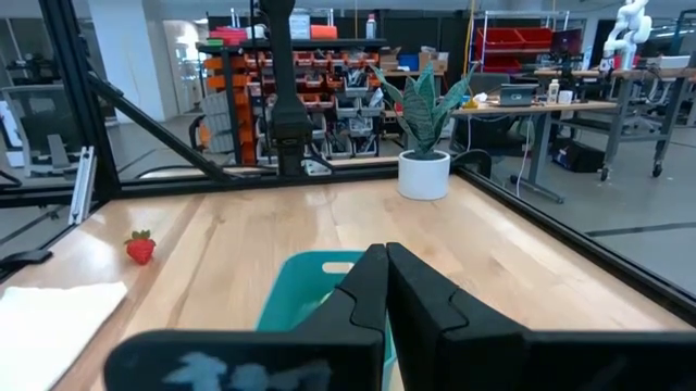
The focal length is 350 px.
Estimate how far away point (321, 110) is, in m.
2.304
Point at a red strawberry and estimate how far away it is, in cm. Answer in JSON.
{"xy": [138, 244], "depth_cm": 46.1}
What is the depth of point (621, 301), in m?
0.366
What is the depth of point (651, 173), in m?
3.466
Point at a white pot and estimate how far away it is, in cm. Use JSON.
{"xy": [424, 174], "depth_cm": 63.4}
